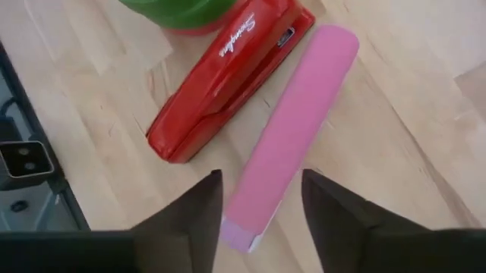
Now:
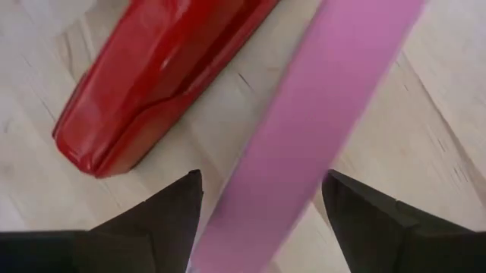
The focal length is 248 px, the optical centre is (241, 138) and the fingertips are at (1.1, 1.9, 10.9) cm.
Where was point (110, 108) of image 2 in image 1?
[182, 119]
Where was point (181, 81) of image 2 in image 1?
[225, 103]
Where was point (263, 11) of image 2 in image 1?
[279, 58]
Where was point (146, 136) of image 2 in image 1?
[200, 137]
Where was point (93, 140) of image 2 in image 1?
[169, 139]
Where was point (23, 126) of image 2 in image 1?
[120, 132]
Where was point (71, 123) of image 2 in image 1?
[159, 126]
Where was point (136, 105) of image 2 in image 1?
[198, 117]
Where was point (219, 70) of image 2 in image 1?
[248, 97]
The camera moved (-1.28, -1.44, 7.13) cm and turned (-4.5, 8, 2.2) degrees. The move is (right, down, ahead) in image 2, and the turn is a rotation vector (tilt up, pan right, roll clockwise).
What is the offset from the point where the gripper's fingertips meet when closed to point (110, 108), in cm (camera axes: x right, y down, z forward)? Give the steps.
Same point in image 1: (182, 119)
Lens distortion: small
With the camera's turn undone = (182, 119) rotated by (4.5, -8, -2.2) degrees = (142, 101)
Disparity in x = 142 - 110 = 32 px
Pixels from centre = 142 - 241 = -99 px
Depth = (focal length × move right - pixels from centre × move ahead) / disparity = (248 × (-1.28) - (-99) × 7.13) / 32 = (-317.44 - (-705.87)) / 32 = 388.43 / 32 = 12.1 cm
Right of the camera = (x - centre x) × depth / focal length = (110 - 241) × 12.1 / 248 = -6.4 cm
Down from the camera = (y - centre y) × depth / focal length = (108 - 138) × 12.1 / 248 = -1.5 cm
Offset = (right, down, depth) - fingertips = (-6.4, -1.5, 12.1) - (1.1, 1.9, 10.9) = (-7.5, -3.4, 1.2) cm
Would closing now pinch that exact spot? no
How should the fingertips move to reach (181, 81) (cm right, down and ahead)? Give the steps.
Same point in image 1: (225, 103)
Lens distortion: small
With the camera's turn undone = (225, 103) rotated by (4.5, -8, -2.2) degrees = (187, 83)
Disparity in x = 187 - 181 = 6 px, too small to triangulate
Estimated depth ≈ 13.1 cm
Right of the camera = (x - centre x) × depth / focal length = (181 - 241) × 13.1 / 248 = -3.2 cm
Down from the camera = (y - centre y) × depth / focal length = (81 - 138) × 13.1 / 248 = -3.0 cm
Offset = (right, down, depth) - fingertips = (-3.2, -3.0, 13.1) - (1.1, 1.9, 10.9) = (-4.3, -4.9, 2.2) cm
Would closing now pinch that exact spot? no
